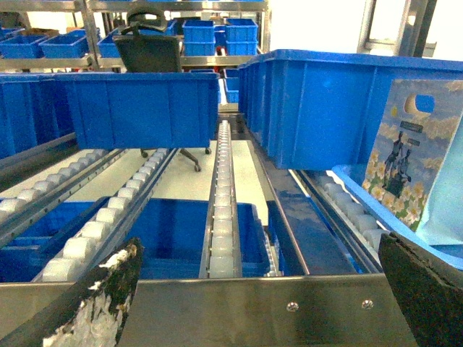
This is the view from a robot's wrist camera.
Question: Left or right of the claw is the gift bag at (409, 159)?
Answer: Pretty sure it's right.

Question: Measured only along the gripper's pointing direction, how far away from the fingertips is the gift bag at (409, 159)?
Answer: 0.194 m ahead.

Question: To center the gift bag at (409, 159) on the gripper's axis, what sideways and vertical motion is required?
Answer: Shift 0.170 m right and 0.064 m down.

